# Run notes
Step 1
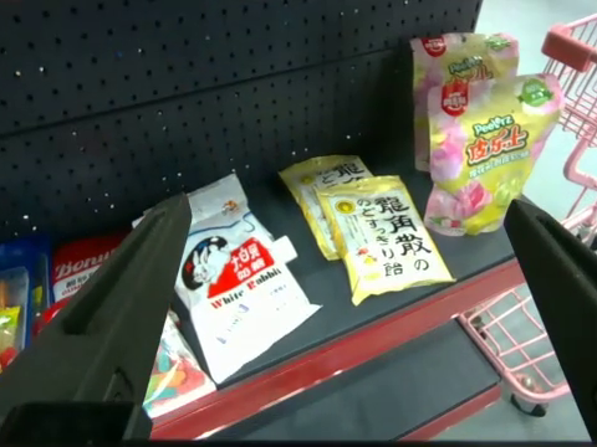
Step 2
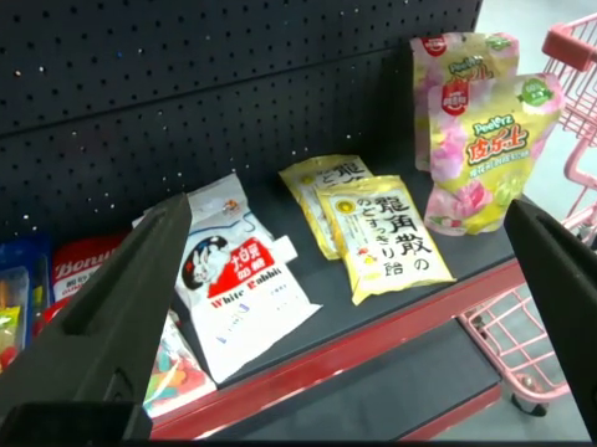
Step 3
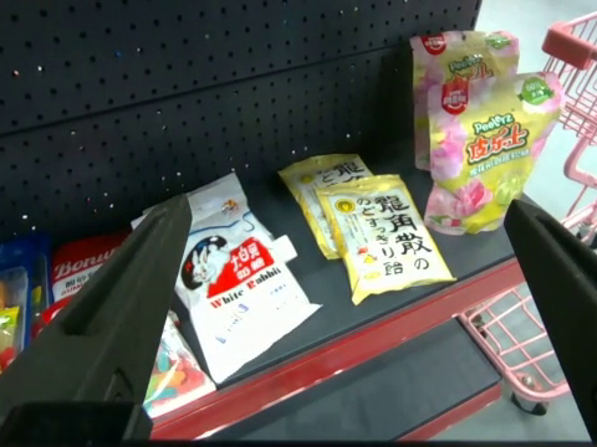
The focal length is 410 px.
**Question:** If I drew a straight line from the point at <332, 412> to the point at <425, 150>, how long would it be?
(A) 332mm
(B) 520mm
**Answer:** (B) 520mm

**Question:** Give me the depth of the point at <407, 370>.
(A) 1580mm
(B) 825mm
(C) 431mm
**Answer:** (B) 825mm

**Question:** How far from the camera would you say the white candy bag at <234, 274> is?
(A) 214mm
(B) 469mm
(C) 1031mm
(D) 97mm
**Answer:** (B) 469mm

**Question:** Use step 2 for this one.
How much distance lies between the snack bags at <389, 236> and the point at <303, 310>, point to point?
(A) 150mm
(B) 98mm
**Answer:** (A) 150mm

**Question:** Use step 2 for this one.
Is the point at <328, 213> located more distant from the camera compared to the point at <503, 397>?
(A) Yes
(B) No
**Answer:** (B) No

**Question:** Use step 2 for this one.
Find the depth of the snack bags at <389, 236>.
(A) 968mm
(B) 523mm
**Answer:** (B) 523mm

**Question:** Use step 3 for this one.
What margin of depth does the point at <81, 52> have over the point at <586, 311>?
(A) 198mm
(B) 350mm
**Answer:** (B) 350mm

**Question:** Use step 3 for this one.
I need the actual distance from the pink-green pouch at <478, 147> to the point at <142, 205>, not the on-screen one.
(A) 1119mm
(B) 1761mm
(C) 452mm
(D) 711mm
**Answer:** (C) 452mm

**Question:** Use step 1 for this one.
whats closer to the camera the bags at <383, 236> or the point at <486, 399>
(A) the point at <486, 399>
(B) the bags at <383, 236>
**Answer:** (B) the bags at <383, 236>

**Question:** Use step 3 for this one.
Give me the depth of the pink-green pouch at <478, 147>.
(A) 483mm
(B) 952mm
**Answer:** (A) 483mm

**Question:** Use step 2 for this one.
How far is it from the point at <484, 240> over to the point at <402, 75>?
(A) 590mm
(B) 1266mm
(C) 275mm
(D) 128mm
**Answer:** (C) 275mm

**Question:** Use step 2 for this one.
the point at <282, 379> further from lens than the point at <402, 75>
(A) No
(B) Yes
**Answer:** (A) No

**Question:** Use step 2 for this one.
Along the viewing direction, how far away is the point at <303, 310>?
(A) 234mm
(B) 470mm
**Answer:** (B) 470mm

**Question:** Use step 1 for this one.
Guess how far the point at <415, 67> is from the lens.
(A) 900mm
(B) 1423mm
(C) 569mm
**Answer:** (C) 569mm

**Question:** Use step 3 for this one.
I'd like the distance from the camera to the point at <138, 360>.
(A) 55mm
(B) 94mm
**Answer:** (B) 94mm

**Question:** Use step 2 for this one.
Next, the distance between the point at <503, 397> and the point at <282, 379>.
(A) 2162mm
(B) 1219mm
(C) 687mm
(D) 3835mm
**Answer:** (C) 687mm

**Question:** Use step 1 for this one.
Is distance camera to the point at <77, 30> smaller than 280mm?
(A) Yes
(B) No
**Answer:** (B) No

